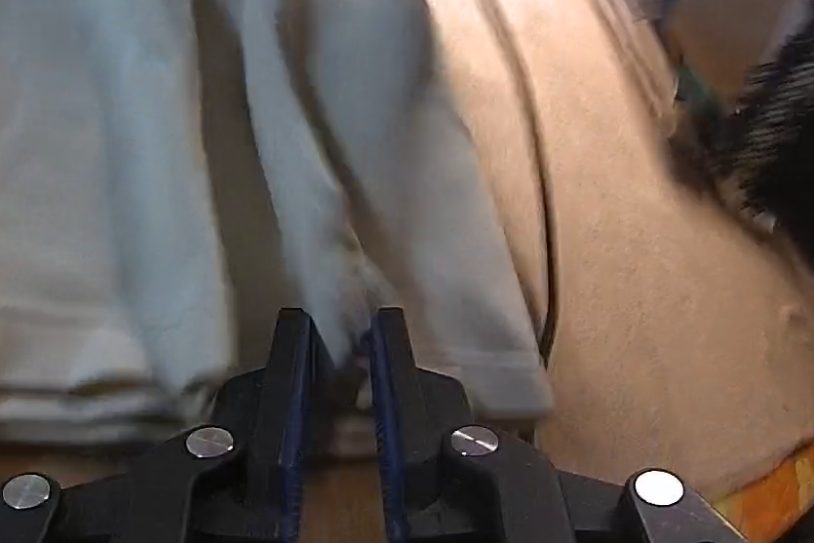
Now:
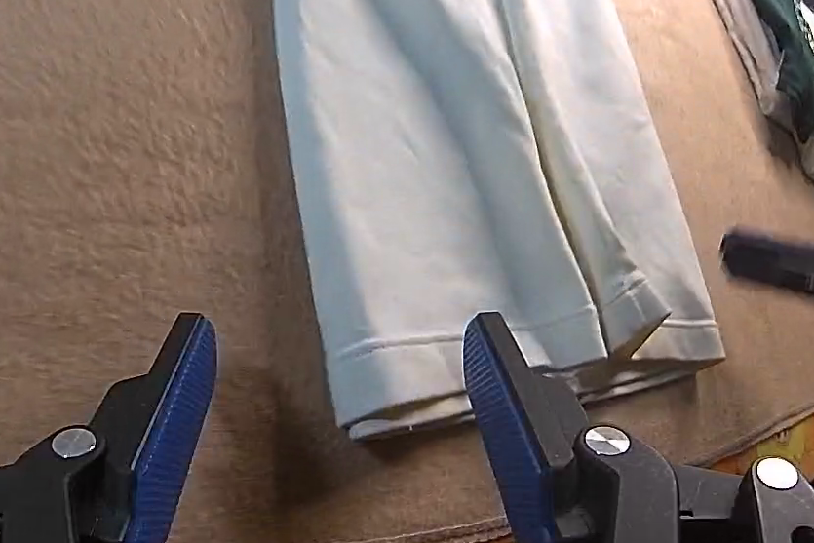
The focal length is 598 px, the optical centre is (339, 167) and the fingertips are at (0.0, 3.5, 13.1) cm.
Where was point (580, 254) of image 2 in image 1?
[257, 238]
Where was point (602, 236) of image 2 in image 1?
[313, 225]
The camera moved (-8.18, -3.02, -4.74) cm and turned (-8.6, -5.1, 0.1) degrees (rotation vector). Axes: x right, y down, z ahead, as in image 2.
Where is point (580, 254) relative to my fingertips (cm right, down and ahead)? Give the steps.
Same point in image 1: (257, 238)
Lens distortion: significant, but it mostly cancels in the depth
Corrected for the turn = (257, 238) rotated by (8.6, 5.1, -0.1) degrees = (311, 148)
Disparity in x = 311 - 580 = -269 px
Pixels from centre = 311 - 339 = -28 px
Depth = (focal length * move right - pixels from centre * move ahead) / disparity = (598 * (-8.18) - (-28) * (-4.74)) / (-269) = (-4891.64 - 132.72) / (-269) = -5024.36 / (-269) = 18.7 cm
Right of the camera ≈ 8.1 cm
Down from the camera ≈ 2.9 cm
Offset = (right, down, depth) - fingertips = (8.1, 2.9, 18.7) - (0.0, 3.5, 13.1) = (8.1, -0.6, 5.6) cm
Is that point where the fingertips would close? no
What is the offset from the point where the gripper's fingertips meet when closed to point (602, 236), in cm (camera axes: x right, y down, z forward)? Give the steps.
Same point in image 1: (313, 225)
Lens distortion: too large to triangulate
Depth by eye ≈ 18.4 cm
Right of the camera ≈ 8.8 cm
Down from the camera ≈ 2.3 cm
Offset = (right, down, depth) - fingertips = (8.8, 2.3, 18.4) - (0.0, 3.5, 13.1) = (8.8, -1.2, 5.3) cm
Is that point where the fingertips would close? no
